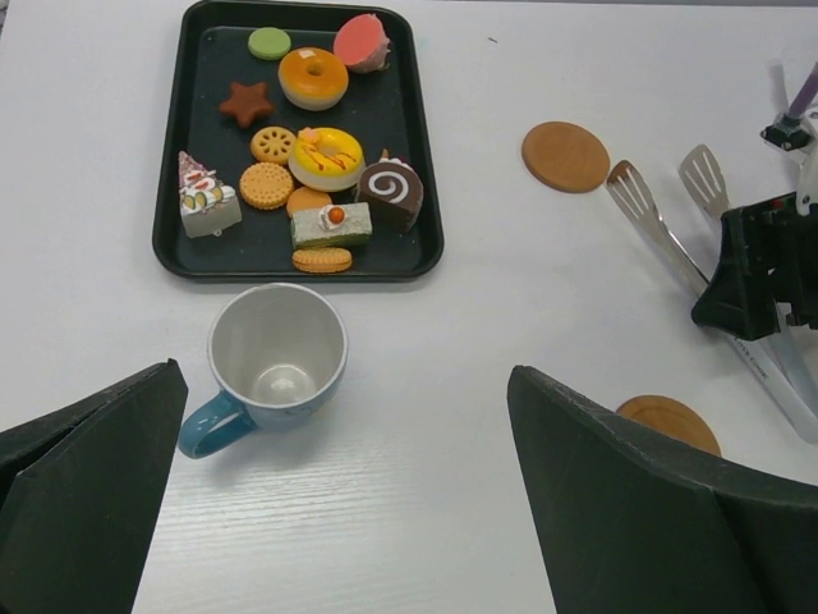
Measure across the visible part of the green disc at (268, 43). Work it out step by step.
Real size ≈ 4.3 cm
Edges: (248, 43), (290, 43)
Apparent size = 290 − 248 = 42 px
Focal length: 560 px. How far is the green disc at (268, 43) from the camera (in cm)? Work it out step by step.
Distance from the camera = focal length × real size / apparent size = 560 × 4.3 / 42 = 57.3 cm
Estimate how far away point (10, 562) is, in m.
0.076
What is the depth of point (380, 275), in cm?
45.5
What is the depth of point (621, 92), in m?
0.613
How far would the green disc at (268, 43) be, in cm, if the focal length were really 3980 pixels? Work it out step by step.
Distance from the camera = focal length × real size / apparent size = 3980 × 4.3 / 42 = 407.5 cm
